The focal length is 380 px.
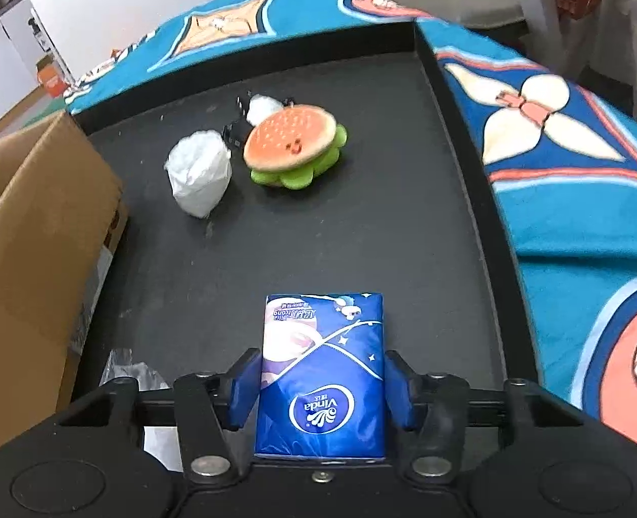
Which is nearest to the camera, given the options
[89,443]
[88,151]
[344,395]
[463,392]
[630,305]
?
[89,443]

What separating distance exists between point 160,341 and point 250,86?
0.751 feet

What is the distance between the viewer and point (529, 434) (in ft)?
0.196

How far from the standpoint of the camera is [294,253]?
200 mm

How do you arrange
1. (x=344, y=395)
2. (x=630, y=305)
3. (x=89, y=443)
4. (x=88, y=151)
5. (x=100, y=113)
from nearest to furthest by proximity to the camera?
(x=89, y=443)
(x=344, y=395)
(x=630, y=305)
(x=88, y=151)
(x=100, y=113)

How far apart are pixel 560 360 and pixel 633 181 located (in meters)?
0.138

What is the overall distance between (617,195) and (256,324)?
226 millimetres

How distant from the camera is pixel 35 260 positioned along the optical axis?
0.151m

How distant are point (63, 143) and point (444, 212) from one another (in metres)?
0.219

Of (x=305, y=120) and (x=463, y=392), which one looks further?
(x=305, y=120)

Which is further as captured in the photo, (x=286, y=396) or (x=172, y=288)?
(x=172, y=288)

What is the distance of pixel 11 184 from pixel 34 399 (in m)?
0.107

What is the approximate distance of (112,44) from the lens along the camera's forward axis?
1175 millimetres

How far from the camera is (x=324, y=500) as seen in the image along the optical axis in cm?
4.9

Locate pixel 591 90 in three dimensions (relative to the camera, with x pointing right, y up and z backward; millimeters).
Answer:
(502, 314, -508)

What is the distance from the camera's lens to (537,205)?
0.187 meters

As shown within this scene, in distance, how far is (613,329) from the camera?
14.4 cm

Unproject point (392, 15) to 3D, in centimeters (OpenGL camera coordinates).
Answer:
(7.9, 26.3, -34.0)

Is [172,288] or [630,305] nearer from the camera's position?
[630,305]

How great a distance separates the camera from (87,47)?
1130 mm

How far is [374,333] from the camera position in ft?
0.425

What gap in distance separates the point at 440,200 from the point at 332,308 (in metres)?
0.103

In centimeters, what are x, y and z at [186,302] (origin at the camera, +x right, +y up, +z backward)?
(-7.2, -2.4, -19.7)
